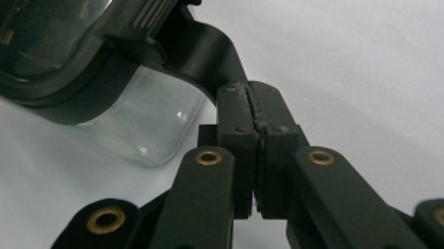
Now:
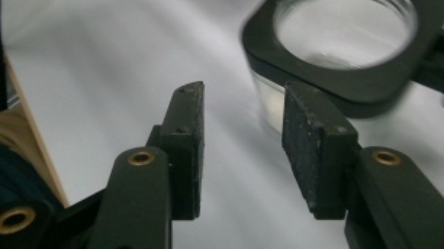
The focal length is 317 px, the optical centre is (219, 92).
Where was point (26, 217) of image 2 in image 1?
on the gripper
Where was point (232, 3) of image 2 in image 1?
out of view
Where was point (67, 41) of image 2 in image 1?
out of view
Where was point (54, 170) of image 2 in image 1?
out of view
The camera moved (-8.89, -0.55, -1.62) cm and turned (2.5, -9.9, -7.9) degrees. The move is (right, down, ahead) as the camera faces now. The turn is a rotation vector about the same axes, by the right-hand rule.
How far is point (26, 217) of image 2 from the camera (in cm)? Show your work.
In image 1: it moves with the camera, so can't triangulate
Depth by eye ≈ 5.6 cm
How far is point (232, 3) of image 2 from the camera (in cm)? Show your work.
In image 1: out of view, so can't triangulate
Depth by eye ≈ 27.8 cm
